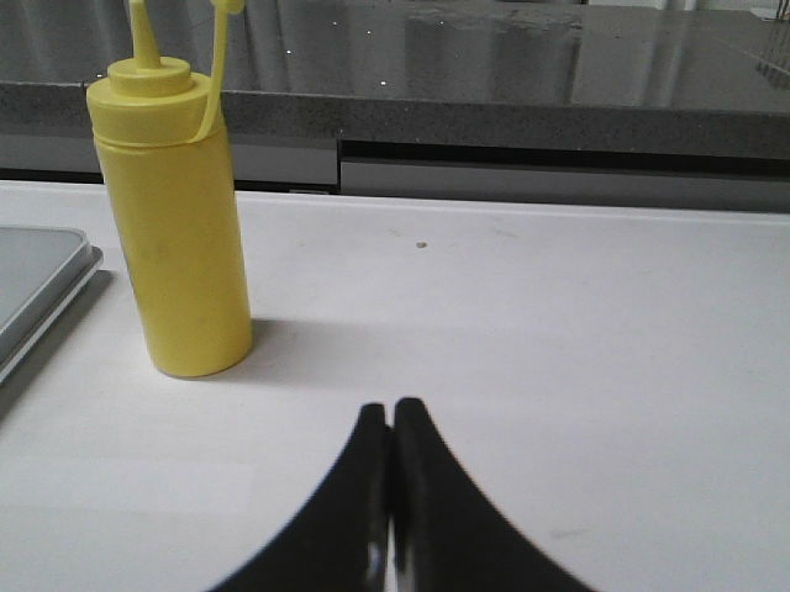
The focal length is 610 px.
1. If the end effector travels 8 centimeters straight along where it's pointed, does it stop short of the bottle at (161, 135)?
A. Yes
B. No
A
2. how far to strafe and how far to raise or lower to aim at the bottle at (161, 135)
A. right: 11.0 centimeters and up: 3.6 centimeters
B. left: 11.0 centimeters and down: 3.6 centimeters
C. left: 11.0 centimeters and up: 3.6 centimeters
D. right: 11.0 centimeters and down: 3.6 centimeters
C
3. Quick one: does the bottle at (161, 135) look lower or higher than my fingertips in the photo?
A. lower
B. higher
B
